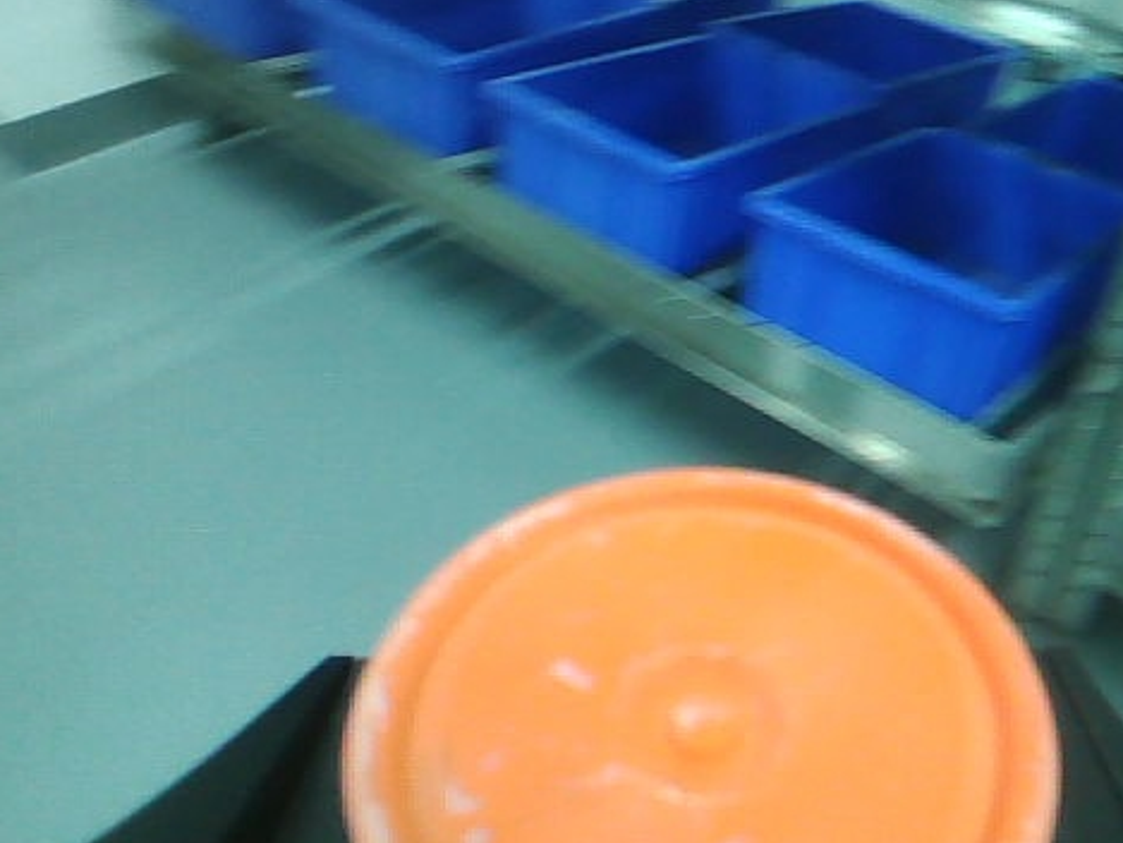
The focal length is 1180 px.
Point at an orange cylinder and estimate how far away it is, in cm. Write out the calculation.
Pixel: (700, 736)
Edge pixels: (343, 743), (1057, 743)
Span in the image = 1057 − 343 = 714 px
True span ≈ 5.4 cm
Distance from the camera = focal length × true span / span in the image = 1180 × 5.4 / 714 = 8.9 cm
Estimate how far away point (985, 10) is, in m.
1.061
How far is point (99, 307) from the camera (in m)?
1.951
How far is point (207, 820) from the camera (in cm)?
9.2
